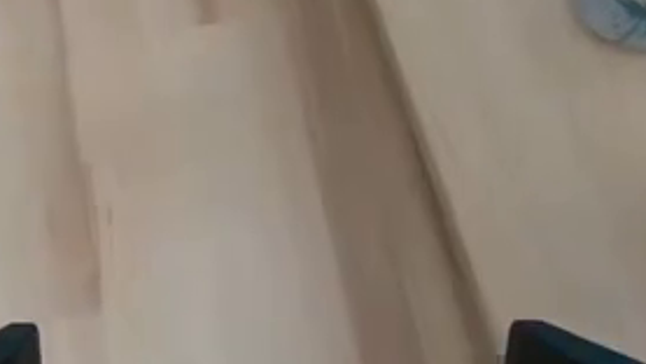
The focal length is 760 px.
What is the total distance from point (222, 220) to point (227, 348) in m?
0.061

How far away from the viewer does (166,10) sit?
39.4cm

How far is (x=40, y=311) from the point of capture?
0.334m

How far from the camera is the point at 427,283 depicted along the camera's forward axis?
1.155 feet

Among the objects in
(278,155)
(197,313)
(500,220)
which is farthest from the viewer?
(278,155)

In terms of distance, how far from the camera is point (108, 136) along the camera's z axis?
0.367 meters

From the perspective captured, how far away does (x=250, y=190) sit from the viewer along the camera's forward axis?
0.362 m

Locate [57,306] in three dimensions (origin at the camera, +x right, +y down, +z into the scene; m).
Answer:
(-0.123, 0.058, 0.335)

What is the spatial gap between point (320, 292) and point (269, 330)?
2.9 cm

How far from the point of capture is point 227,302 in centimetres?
34.2

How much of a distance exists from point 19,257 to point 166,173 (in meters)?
0.081

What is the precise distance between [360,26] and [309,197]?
0.315 ft

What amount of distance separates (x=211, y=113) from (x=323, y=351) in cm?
12.9

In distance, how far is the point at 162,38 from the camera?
388 millimetres

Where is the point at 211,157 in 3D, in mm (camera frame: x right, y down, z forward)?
(-55, -12, 366)

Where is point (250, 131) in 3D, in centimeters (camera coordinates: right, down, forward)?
(-3.7, -2.4, 37.3)

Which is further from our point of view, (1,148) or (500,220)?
(1,148)

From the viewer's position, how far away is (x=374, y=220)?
1.184ft

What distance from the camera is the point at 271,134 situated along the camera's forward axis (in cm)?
37.3

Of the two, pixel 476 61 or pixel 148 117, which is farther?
pixel 148 117

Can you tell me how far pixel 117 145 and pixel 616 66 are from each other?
0.228m

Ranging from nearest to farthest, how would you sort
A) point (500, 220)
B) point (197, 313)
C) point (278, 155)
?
point (500, 220) → point (197, 313) → point (278, 155)
